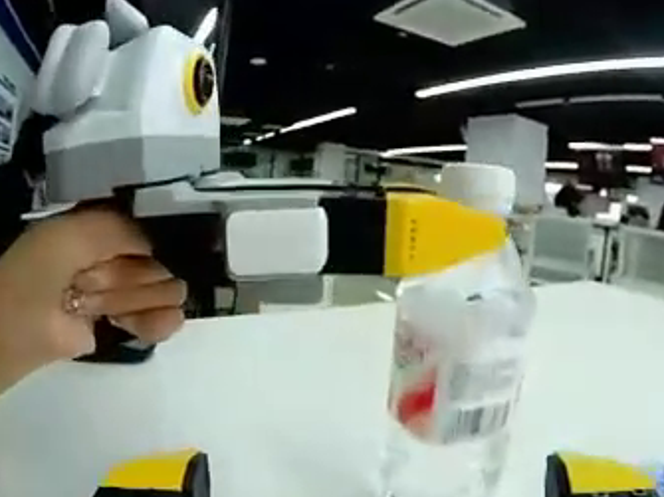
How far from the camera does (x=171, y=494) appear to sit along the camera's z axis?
81 mm

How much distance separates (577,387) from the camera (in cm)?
34.8

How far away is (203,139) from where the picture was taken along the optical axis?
16.6cm

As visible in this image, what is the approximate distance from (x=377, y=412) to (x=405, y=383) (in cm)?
16.5

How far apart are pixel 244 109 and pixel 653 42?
4.62 m

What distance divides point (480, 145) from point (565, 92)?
120.2 cm

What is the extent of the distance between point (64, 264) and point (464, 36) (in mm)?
3841

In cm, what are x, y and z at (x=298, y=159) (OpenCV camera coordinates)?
(-42.3, -110.3, 512.7)

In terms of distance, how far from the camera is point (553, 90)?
13.008ft

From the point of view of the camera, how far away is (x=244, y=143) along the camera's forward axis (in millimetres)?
5116

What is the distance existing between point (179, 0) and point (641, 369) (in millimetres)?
1005

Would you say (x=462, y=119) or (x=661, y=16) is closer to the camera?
(x=661, y=16)

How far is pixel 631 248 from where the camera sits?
195.8 centimetres

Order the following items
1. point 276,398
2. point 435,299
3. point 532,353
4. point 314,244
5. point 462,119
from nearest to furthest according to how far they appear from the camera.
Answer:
point 314,244
point 435,299
point 276,398
point 532,353
point 462,119

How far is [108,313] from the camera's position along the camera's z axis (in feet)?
0.51

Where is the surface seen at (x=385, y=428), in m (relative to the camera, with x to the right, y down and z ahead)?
(0.038, 0.132, 0.287)

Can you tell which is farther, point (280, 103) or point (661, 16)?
point (280, 103)

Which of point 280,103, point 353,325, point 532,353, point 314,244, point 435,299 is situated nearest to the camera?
point 314,244

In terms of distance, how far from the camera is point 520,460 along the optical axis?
23.7cm

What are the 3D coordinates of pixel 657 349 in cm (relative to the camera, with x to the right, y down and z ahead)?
(44.5, 13.5, 44.1)

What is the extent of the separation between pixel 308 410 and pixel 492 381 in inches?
7.59

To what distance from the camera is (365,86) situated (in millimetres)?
4905

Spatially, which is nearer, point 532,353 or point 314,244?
point 314,244
